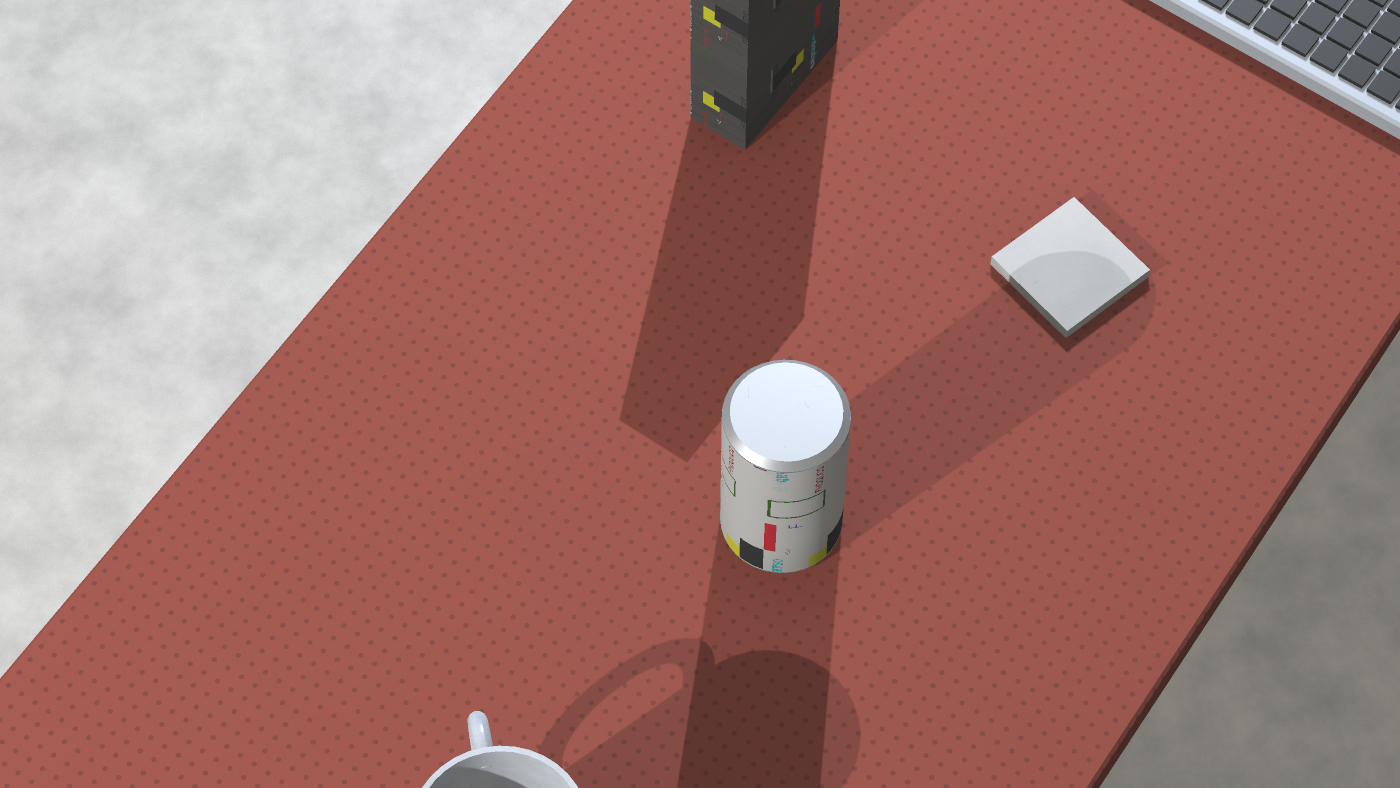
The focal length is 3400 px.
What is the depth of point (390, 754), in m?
1.77
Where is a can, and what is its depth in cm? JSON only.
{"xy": [783, 465], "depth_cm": 172.2}
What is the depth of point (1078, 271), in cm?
191.1
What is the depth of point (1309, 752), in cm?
249.4
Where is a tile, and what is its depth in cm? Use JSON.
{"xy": [1070, 267], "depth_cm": 191.2}
